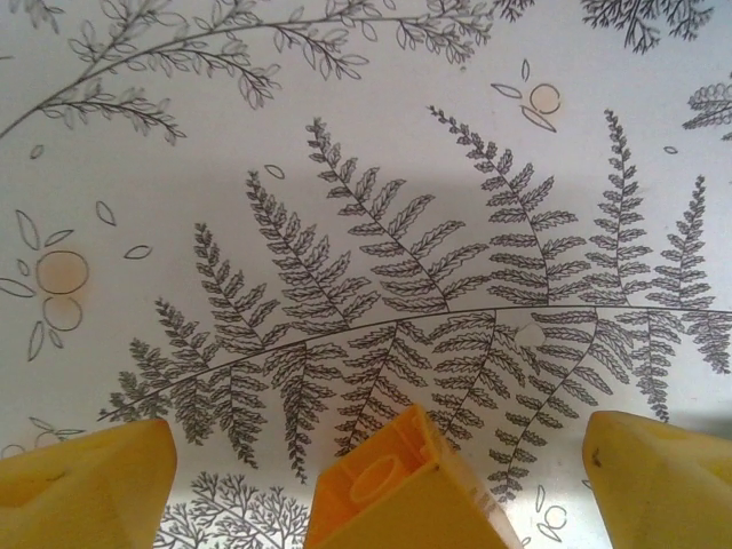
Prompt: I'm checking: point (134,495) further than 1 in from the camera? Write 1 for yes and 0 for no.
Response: 1

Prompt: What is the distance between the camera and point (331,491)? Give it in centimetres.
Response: Maybe 10 cm.

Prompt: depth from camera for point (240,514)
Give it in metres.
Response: I'd estimate 0.11 m.

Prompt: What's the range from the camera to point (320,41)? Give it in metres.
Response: Its depth is about 0.11 m.

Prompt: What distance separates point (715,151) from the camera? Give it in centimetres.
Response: It's about 11 cm away.

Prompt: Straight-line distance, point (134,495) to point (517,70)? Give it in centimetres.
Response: Roughly 12 cm.

